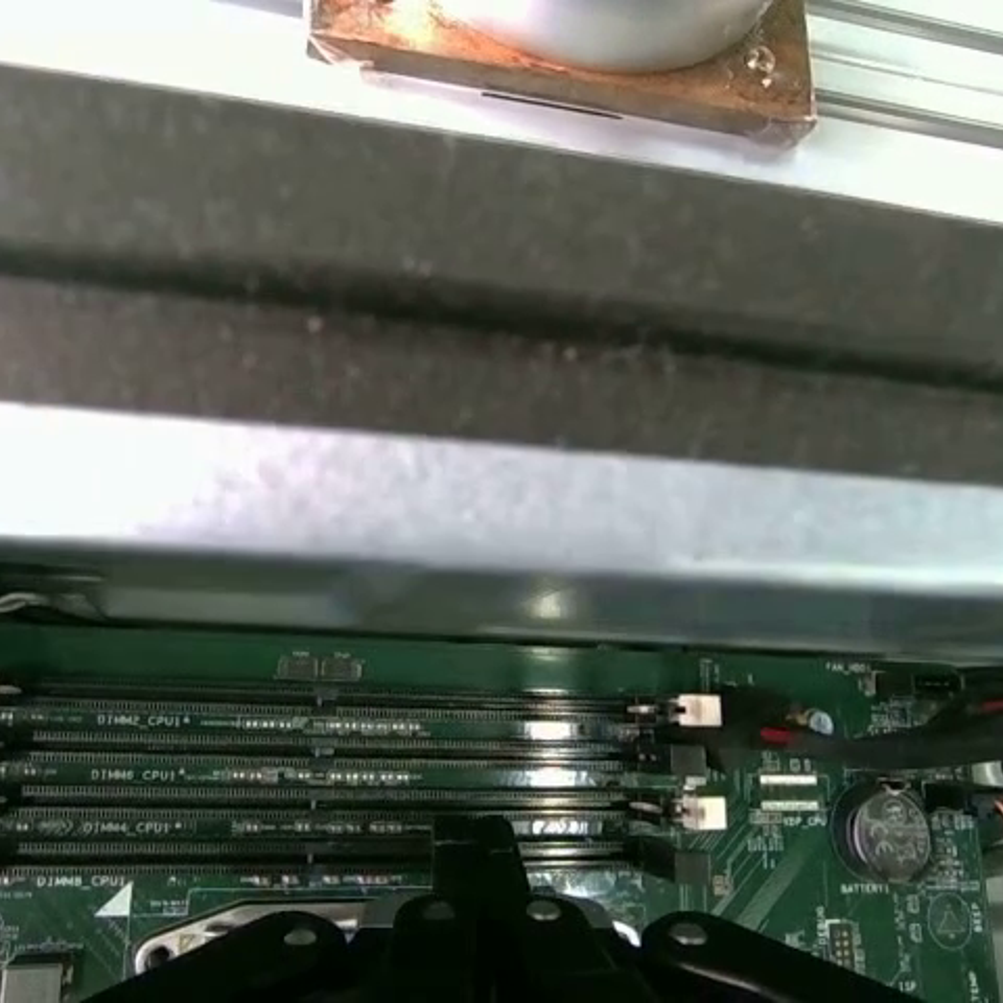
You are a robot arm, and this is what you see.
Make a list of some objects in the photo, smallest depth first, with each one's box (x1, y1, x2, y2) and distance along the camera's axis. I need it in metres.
black memory slot: [15, 681, 625, 719], 0.165 m
black memory slot: [2, 838, 625, 867], 0.168 m
copper block: [309, 0, 815, 144], 0.252 m

